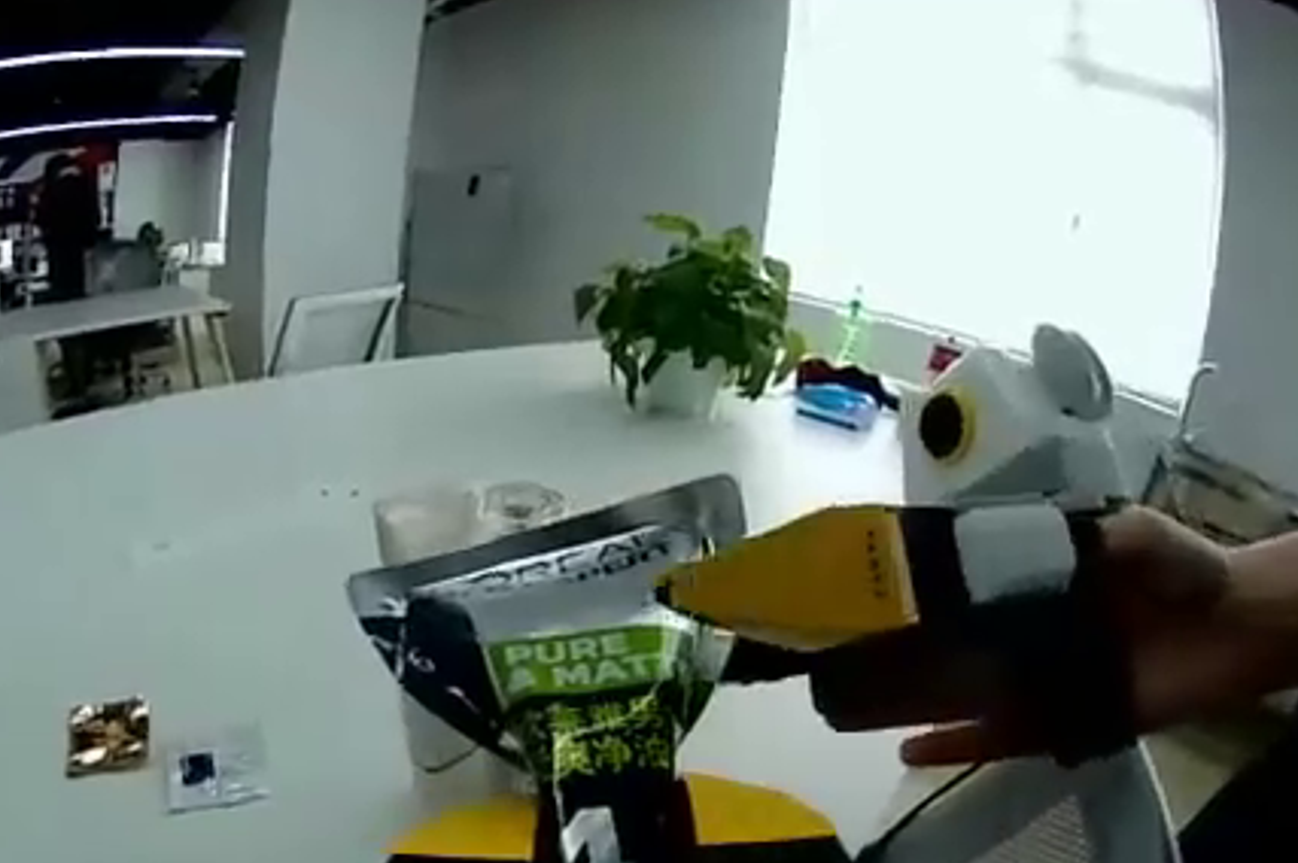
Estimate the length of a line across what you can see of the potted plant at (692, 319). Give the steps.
Actual size ≈ 31.4 cm
Edges: (634, 263), (765, 389)
Apparent size = √((765 − 634)² + (389 − 263)²) = 182 px
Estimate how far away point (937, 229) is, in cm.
204.3
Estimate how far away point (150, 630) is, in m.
0.409
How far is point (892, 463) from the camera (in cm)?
101.9
